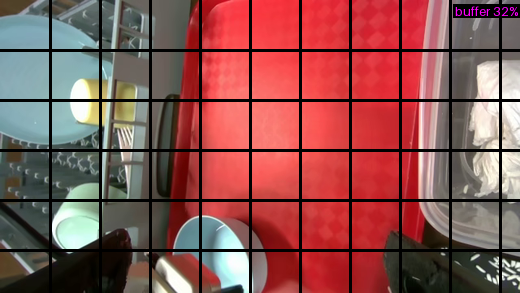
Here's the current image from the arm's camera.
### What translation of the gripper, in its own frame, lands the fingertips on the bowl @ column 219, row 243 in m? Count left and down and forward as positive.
(+0.048, +0.174, +0.174)

